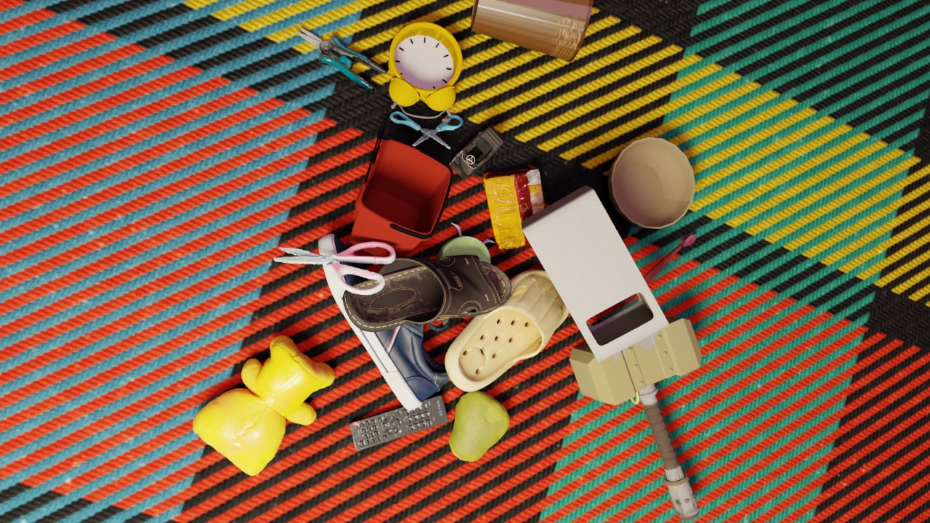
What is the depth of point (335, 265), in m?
0.903
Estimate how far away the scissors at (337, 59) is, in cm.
103.0
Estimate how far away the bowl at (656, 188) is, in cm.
112.6
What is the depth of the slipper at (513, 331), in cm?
102.6
